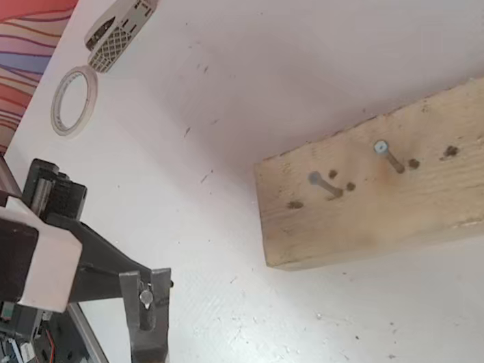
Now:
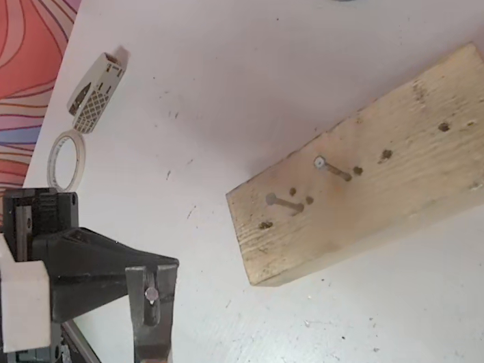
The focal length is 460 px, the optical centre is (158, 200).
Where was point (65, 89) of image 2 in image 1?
[84, 20]
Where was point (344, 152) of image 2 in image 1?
[402, 141]
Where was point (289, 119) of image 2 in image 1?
[335, 95]
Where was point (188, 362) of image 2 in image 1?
[179, 333]
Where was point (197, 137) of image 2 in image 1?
[225, 97]
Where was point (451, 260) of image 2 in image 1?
out of view
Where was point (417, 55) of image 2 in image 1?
out of view
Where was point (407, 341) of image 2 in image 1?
[429, 354]
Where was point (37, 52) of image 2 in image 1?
out of view
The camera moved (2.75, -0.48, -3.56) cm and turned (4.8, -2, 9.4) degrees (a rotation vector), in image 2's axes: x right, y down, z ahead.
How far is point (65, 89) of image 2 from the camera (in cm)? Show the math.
In image 1: (84, 20)
Lens distortion: small, but non-square pixels can throw off triangulation
Depth ≈ 71.1 cm
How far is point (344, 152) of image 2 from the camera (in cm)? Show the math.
In image 1: (402, 141)
Lens distortion: small
Corrected for the turn = (402, 141) rotated by (-4.8, 2, -9.4) degrees = (410, 138)
Disparity in x = 410 - 344 = 66 px
Pixels from centre = 410 - 158 = 252 px
Depth = (focal length · move right - pixels from centre · move ahead) / disparity = (460 · 2.75 - 252 · (-3.56)) / 66 = (1265 - (-897.12)) / 66 = 2162.12 / 66 = 32.8 cm
